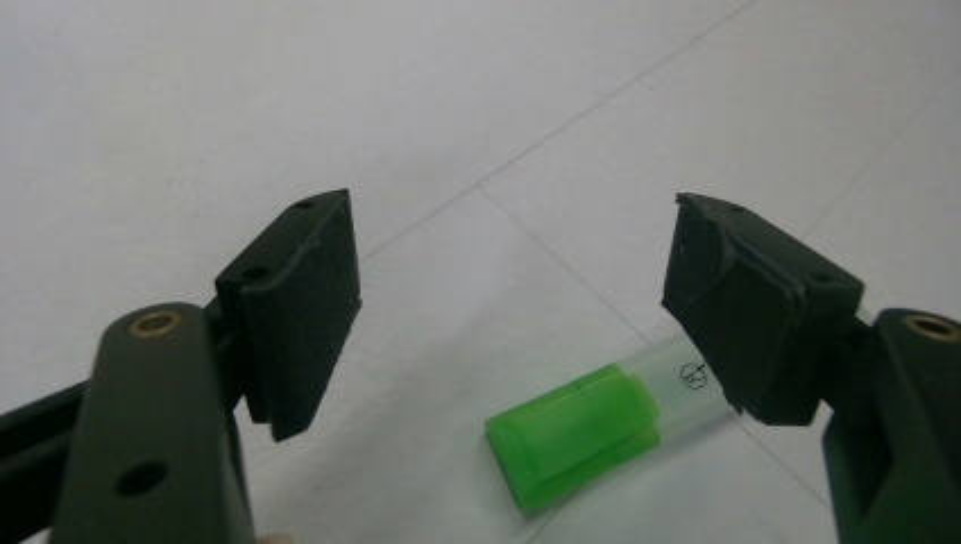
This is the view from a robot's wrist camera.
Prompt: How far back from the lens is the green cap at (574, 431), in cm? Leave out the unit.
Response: 12.7

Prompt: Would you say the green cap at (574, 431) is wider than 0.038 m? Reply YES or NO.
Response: NO

